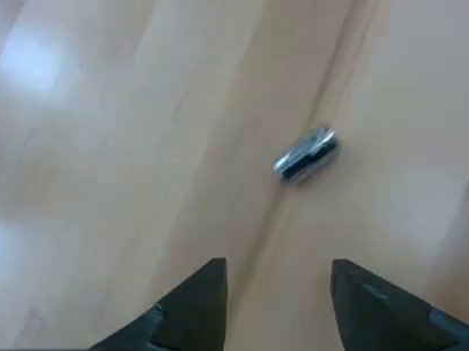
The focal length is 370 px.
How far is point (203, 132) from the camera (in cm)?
13.7
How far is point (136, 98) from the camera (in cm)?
14.5
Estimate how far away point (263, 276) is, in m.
0.127
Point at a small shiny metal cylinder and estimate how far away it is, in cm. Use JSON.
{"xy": [314, 152], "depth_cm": 12.2}
